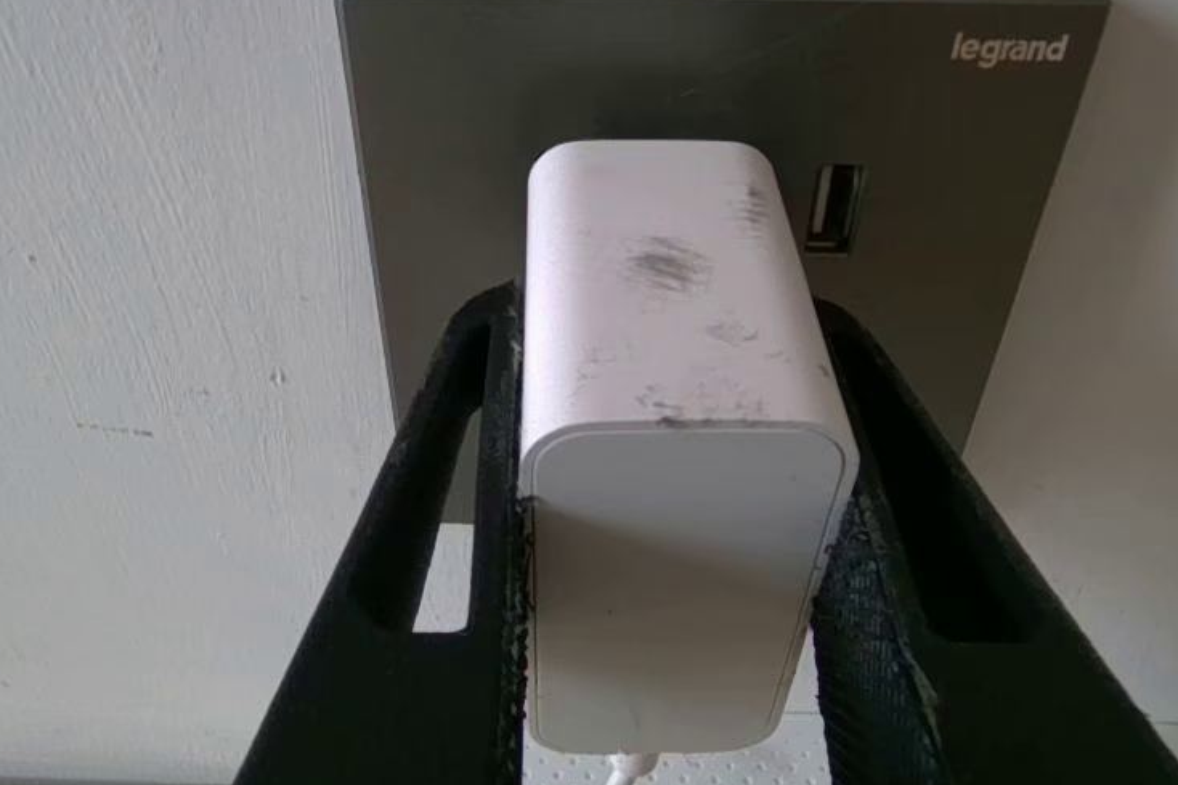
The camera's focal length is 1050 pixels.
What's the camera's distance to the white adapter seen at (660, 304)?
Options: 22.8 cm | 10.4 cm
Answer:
10.4 cm
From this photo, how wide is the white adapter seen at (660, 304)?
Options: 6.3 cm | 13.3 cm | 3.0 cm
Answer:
3.0 cm
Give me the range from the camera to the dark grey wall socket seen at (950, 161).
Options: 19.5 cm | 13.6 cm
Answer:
13.6 cm
